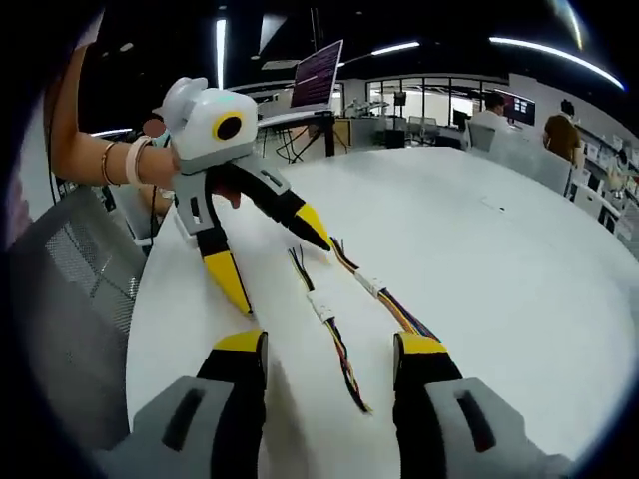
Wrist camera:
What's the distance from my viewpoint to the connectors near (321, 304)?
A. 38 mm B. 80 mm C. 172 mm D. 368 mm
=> C
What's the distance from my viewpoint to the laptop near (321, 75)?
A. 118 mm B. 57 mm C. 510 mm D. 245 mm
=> C
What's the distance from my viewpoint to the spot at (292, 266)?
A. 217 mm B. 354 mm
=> A
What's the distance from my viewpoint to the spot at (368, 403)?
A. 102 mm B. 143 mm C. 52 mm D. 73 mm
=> A
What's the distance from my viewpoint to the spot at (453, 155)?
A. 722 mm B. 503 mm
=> A
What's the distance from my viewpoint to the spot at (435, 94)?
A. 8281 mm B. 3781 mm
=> B
